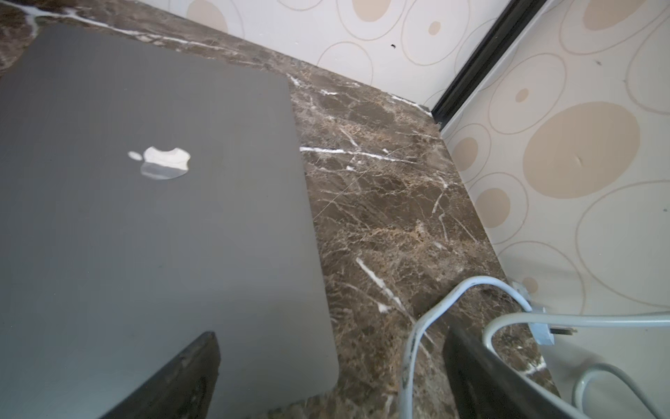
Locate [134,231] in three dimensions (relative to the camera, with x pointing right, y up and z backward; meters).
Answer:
(-0.121, -0.013, -0.142)

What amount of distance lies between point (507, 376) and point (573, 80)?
14.89 inches

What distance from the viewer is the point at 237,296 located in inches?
5.62

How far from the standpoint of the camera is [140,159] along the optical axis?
168 mm

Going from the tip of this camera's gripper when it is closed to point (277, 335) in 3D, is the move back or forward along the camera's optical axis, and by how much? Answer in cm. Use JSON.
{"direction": "forward", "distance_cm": 4.4}

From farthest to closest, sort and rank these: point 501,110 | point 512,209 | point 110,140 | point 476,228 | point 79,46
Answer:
point 501,110, point 512,209, point 476,228, point 79,46, point 110,140

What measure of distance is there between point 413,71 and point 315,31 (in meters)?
0.18

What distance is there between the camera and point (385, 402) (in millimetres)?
151

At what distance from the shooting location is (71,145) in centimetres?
15.6

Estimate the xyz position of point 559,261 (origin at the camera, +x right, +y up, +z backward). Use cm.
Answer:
(26.3, -5.8, -27.3)

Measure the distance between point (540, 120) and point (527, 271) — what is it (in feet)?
0.61

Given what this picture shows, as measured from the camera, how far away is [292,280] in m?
0.16

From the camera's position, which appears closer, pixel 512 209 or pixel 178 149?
pixel 178 149

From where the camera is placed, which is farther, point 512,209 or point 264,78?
point 512,209

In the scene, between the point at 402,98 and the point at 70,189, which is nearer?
the point at 70,189

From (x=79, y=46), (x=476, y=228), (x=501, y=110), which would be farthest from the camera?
(x=501, y=110)

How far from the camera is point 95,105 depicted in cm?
17.9

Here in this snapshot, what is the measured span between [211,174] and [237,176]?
0.061ft

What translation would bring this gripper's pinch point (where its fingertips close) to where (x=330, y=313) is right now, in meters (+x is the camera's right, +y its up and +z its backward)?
(-0.003, -0.020, -0.074)

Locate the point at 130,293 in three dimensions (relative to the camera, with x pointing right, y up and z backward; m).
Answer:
(-0.109, -0.043, -0.125)

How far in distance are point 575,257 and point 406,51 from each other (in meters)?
0.36

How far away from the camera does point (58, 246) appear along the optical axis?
0.410 feet

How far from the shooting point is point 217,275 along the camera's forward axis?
14.5 cm

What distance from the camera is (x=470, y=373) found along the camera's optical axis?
3.10 inches

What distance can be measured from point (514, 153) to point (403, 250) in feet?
0.83

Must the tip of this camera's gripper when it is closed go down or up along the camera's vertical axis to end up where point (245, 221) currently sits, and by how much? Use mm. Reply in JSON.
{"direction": "up", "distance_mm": 41}

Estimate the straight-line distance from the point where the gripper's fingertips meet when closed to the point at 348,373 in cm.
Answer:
7.7
